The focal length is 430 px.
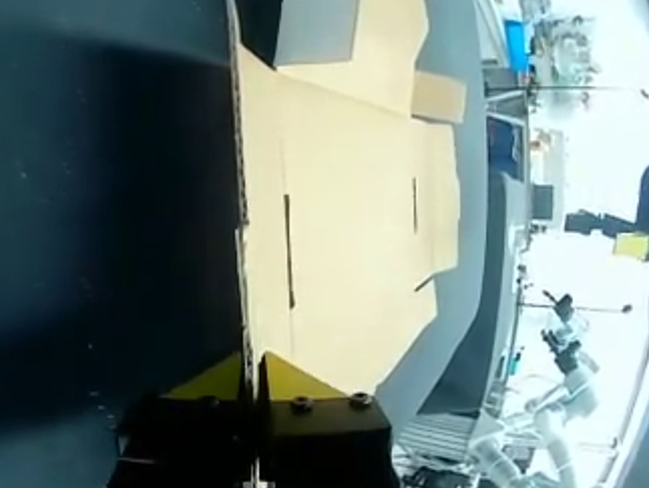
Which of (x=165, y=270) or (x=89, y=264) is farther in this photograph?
(x=165, y=270)

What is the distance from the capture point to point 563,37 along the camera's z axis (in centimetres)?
379.0

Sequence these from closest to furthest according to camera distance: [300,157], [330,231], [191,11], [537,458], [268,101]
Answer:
[191,11], [268,101], [300,157], [330,231], [537,458]

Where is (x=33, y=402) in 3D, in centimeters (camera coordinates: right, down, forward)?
(-7.2, 4.3, 8.4)

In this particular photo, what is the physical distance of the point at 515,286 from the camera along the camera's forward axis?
169.4cm

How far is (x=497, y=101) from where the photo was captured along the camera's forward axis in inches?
153.96

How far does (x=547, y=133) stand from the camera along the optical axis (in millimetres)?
3957

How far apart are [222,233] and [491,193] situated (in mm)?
1134

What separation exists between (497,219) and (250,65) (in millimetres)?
1146

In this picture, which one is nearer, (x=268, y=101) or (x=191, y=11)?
(x=191, y=11)

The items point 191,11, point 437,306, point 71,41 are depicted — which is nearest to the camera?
point 71,41

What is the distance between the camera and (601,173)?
12.231 feet

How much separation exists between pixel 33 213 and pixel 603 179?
4789mm

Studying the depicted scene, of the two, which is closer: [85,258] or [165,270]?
[85,258]

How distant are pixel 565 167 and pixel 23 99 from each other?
4732 millimetres

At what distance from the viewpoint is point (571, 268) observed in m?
3.928

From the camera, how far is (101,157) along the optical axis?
0.098 m

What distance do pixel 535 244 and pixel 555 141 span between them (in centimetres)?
109.1

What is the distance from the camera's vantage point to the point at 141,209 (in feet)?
0.367

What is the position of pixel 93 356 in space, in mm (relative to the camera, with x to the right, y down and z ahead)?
(-62, 32, 101)

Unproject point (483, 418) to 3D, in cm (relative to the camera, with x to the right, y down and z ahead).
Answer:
(80.2, 85.6, 185.8)

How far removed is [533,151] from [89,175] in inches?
183.83

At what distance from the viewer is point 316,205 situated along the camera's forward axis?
18.1cm
